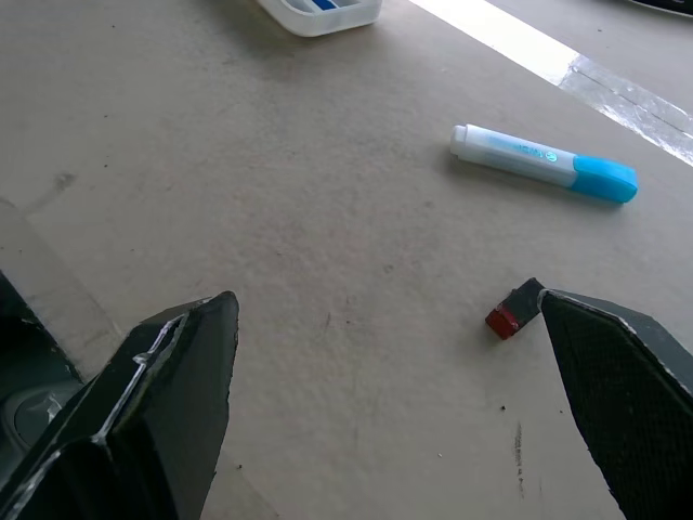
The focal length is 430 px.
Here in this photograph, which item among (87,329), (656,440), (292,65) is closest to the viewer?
(656,440)

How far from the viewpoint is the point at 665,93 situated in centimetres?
33.2

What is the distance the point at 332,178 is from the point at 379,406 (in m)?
0.127

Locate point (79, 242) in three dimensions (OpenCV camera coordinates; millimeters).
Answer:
(-128, -9, 206)

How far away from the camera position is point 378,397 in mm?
179

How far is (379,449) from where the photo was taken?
0.168 metres

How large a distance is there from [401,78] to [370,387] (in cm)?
20.8

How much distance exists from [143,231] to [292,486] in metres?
0.139

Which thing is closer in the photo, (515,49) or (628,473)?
(628,473)

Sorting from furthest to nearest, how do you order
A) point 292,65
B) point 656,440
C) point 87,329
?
point 292,65, point 87,329, point 656,440

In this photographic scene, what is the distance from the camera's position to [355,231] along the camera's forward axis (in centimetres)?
22.3

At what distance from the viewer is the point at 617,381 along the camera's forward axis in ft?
0.236

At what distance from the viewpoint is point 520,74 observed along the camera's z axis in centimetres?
31.5

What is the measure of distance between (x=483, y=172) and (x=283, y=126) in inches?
4.85

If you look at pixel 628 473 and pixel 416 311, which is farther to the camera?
pixel 416 311

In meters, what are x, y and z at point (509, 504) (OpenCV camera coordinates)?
(0.064, 0.092, 0.160)

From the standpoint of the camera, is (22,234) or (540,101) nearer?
(22,234)

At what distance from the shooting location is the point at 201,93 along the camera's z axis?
10.44 inches

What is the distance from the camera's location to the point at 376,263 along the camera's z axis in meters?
0.214

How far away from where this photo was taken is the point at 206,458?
0.076 metres

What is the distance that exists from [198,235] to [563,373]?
0.175m

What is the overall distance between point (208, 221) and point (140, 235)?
0.110 feet

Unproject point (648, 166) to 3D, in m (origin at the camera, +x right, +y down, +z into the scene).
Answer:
(0.198, -0.062, 0.272)
